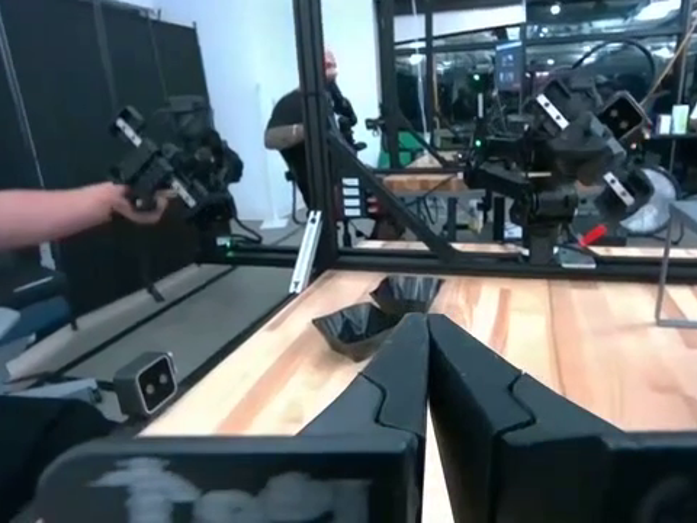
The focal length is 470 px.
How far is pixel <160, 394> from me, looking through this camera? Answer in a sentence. The distance between the lens and pixel <160, 394> is 18.4 inches.
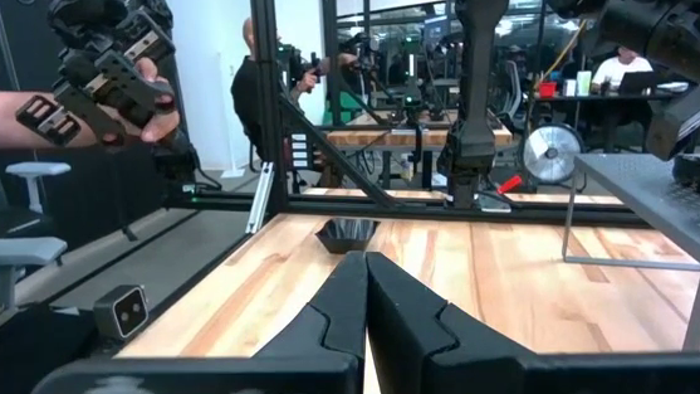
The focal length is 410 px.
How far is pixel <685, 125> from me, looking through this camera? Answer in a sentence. The distance between the lens and pixel <685, 125> is 12.8 inches.
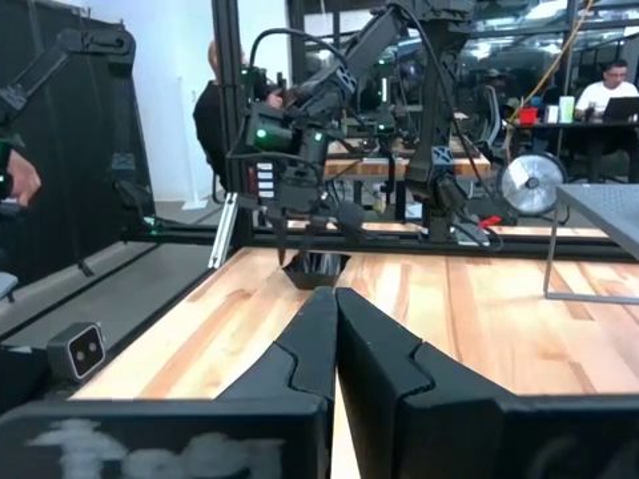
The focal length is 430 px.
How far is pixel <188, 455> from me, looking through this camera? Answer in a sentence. The distance between the lens and pixel <188, 455> is 1.3 inches.
